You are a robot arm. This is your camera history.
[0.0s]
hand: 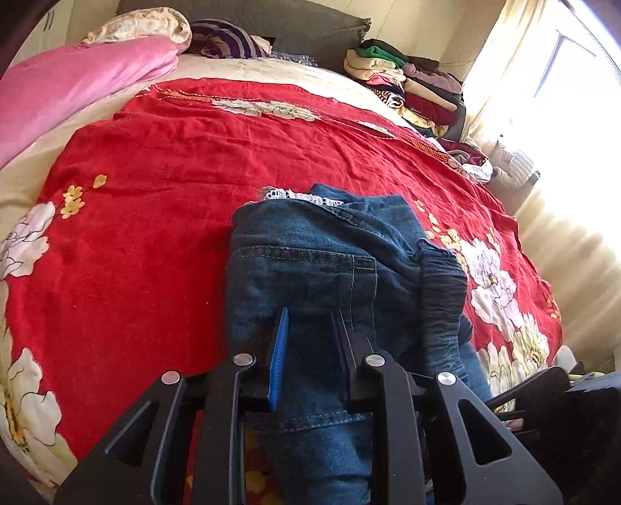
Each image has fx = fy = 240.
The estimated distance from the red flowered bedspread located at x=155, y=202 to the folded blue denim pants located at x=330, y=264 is 15.3 cm.
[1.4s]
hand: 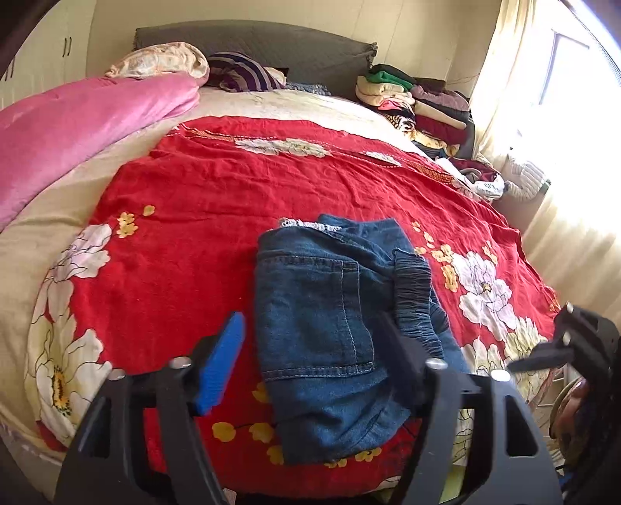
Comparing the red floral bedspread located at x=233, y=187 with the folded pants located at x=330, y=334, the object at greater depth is the red floral bedspread.
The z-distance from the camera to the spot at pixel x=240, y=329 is 11.2 cm.
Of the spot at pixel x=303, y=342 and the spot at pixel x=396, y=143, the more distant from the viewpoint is the spot at pixel x=396, y=143.
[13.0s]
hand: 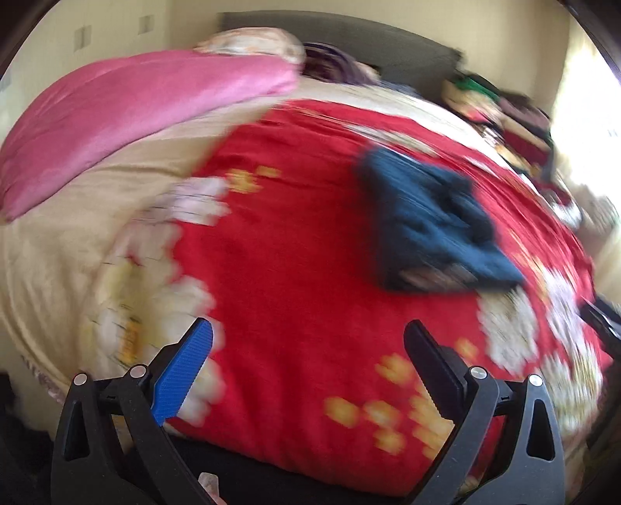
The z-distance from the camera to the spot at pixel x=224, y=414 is 11.4 cm.
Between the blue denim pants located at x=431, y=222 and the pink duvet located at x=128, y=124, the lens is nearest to the blue denim pants.
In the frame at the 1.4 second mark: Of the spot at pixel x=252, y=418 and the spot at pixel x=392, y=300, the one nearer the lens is the spot at pixel x=252, y=418.
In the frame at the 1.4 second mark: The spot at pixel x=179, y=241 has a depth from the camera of 22.8 cm.
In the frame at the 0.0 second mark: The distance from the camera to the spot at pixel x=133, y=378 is 9.0 cm.
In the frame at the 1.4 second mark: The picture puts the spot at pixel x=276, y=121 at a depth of 58.4 cm.
